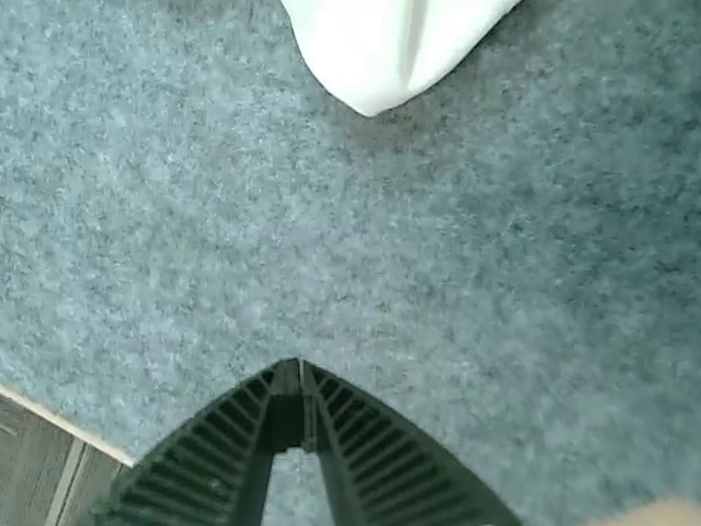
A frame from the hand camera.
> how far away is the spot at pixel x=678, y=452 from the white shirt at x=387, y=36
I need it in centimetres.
That's roughly 15.9 centimetres.
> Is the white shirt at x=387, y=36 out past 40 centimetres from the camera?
no
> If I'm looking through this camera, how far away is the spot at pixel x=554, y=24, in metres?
The camera is 0.176 metres from the spot at pixel x=554, y=24.
